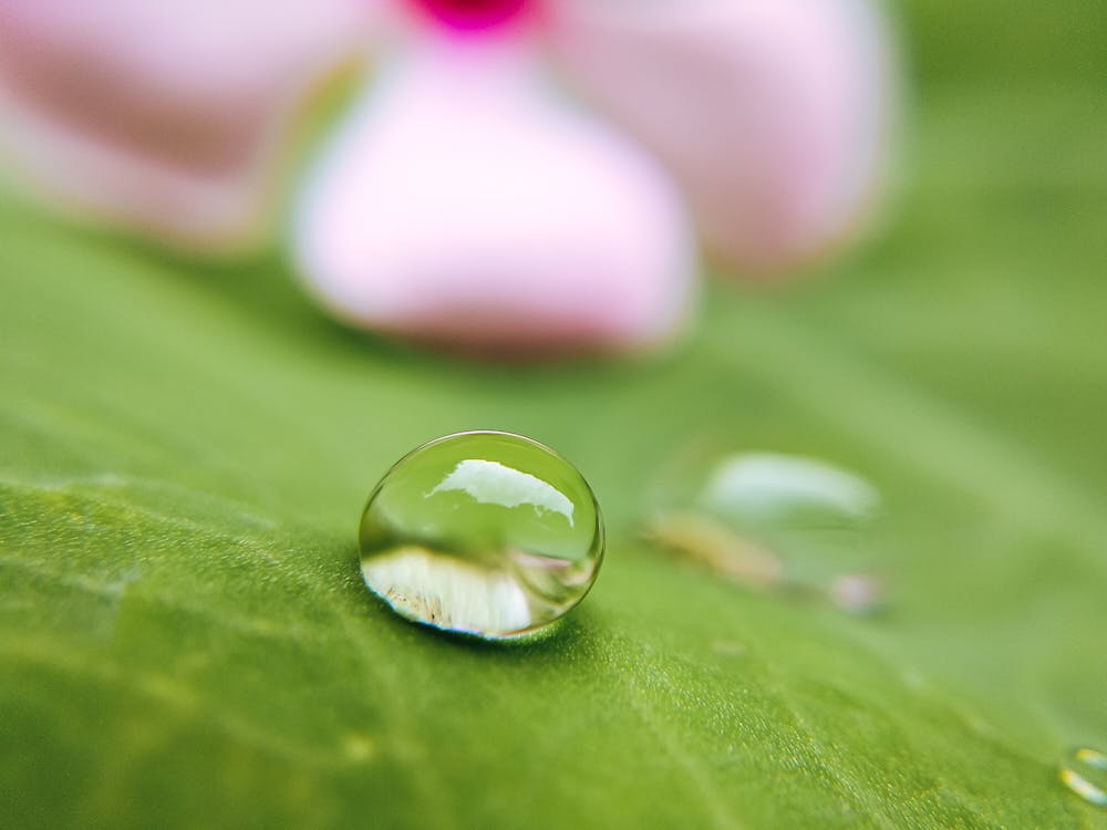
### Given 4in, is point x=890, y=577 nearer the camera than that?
yes

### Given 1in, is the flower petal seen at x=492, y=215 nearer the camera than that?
no

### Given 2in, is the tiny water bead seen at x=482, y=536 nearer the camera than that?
yes

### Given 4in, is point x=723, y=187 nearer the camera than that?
yes

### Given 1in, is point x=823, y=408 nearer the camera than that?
no

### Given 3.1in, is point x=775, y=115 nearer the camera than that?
yes

